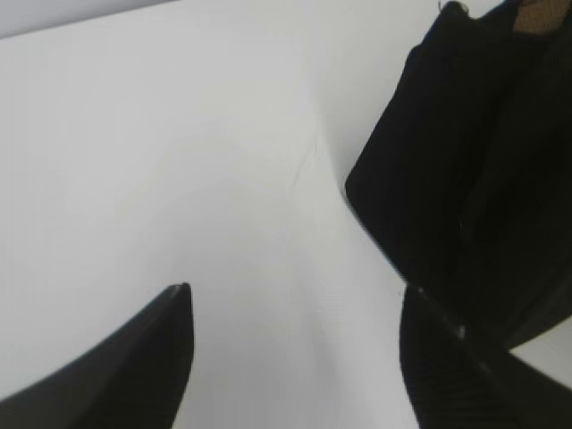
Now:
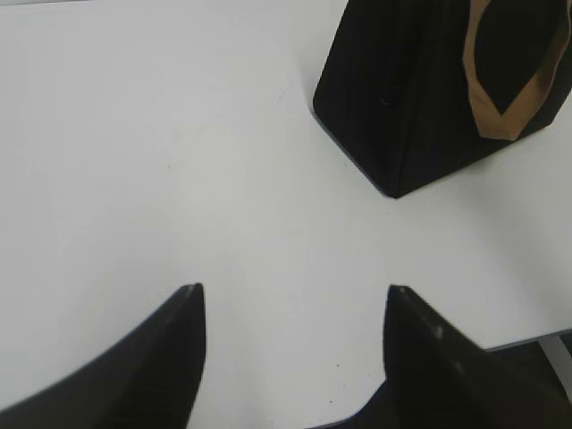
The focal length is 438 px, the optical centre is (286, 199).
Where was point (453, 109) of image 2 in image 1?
out of view
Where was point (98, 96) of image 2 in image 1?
[46, 201]
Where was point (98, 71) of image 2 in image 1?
[44, 157]
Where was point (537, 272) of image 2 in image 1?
out of view
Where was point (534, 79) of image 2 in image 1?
out of view
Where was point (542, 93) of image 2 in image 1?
out of view
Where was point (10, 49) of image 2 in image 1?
out of view
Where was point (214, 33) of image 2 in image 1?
[200, 64]
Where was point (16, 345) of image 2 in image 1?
out of view
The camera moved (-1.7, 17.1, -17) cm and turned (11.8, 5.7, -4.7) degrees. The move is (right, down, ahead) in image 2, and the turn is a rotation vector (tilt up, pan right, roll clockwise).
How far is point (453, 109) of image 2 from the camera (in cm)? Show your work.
Match in image 1: out of view, so can't triangulate
Depth by eye ≈ 40.2 cm
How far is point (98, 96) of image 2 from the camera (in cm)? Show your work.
Match in image 1: (46, 201)
Lens distortion: small
With the camera's turn undone = (46, 201) rotated by (-11.8, -5.7, 4.7) degrees = (-23, 272)
Disparity in y = 272 − 96 = 176 px
Pixels from centre = 272 − 199 = 73 px
Depth = (focal length × move down − pixels from centre × move ahead) / disparity = (438 × 17.1 − 73 × (-17)) / 176 = (7489.8 − (-1241)) / 176 = 8730.8 / 176 = 49.6 cm
